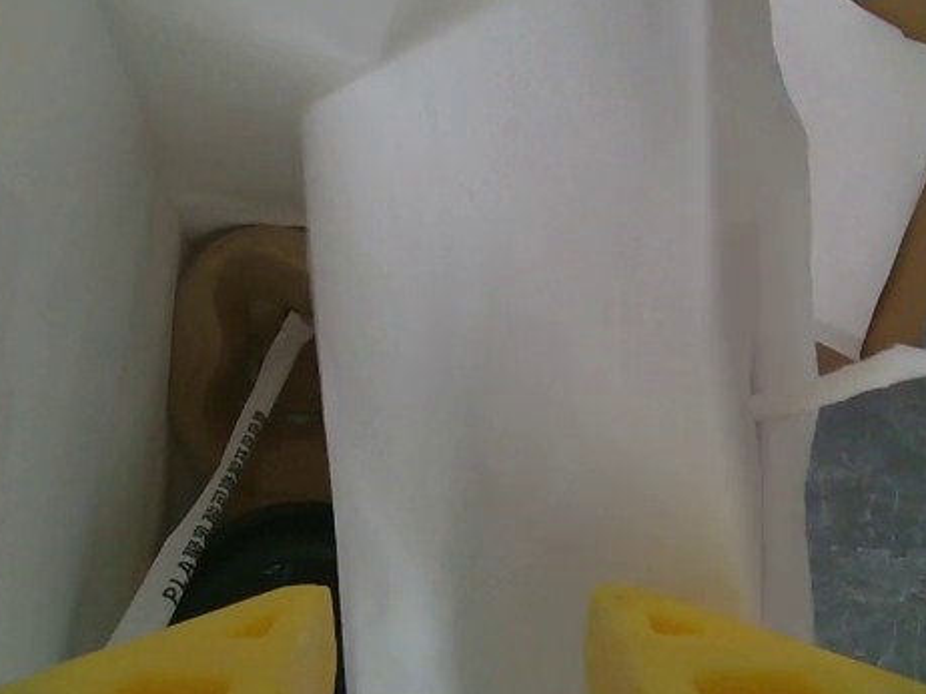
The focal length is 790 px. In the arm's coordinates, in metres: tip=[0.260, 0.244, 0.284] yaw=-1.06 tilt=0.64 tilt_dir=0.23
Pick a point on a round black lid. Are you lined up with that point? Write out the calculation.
Round black lid: at (261, 552)
Where the gripper would land if lowered straight down: (405, 562)
Error right in the picture ≈ -0.029 m
Error up in the picture ≈ -0.009 m
Picture right, in the arm's axes = (cos(yaw), sin(yaw)) = (cos(-1.06), sin(-1.06)) = (0.489, -0.872)
Picture up, in the arm's axes = (-sin(yaw), cos(yaw)) = (0.872, 0.489)
Move = error right × picture right + error up × picture up = -0.029 × (0.489, -0.872) + (-0.009) × (0.872, 0.489) = (-0.022, 0.021) m
New position = tip + move = (0.260, 0.244) + (-0.022, 0.021) = (0.238, 0.265) m
Length of the move = √((-0.022)² + 0.021²) = 0.030 m
Lined up (within 0.02 m)? 0.030 ≥ 0.02, so no
